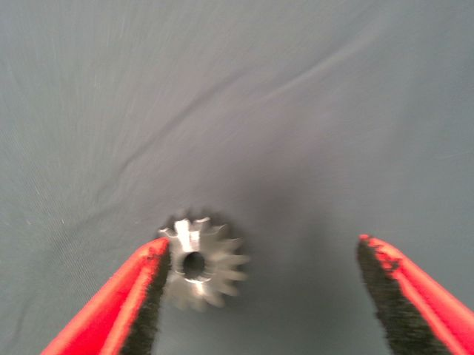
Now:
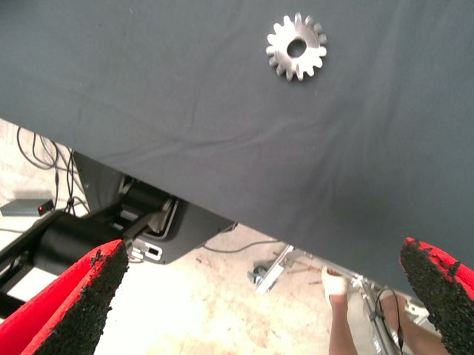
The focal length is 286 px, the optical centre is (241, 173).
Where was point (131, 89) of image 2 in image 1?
out of view
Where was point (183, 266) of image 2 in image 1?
out of view
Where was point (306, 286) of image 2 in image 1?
out of view
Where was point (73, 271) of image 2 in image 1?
on the gripper
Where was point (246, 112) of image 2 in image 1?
hidden
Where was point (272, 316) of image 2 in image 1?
out of view
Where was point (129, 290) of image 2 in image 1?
out of view
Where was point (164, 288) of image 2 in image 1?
out of view
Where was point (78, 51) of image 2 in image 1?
out of view
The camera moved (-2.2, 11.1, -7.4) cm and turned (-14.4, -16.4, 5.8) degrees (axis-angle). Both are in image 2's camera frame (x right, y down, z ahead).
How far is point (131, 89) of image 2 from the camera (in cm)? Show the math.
Match in image 1: out of view, so can't triangulate
Depth by eye ≈ 29.7 cm
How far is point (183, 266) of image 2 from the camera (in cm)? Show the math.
Match in image 1: out of view, so can't triangulate
Depth by eye ≈ 156.3 cm
